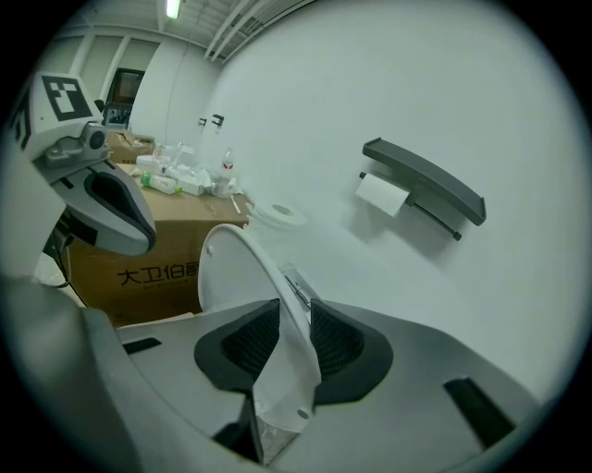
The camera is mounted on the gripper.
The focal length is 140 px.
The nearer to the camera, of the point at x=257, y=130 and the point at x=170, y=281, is the point at x=170, y=281.
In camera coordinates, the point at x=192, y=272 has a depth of 48 centimeters.
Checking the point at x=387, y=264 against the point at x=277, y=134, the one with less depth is the point at x=387, y=264.
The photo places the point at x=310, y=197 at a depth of 47 centimeters.
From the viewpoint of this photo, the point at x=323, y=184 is 43 centimeters away.
